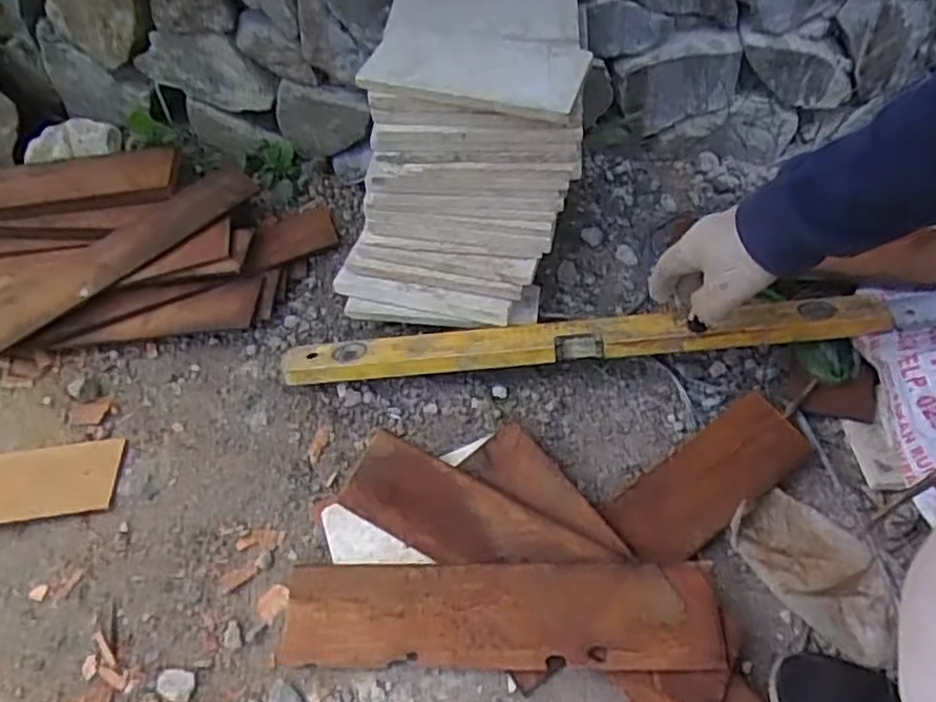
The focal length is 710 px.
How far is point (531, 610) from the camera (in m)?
0.57
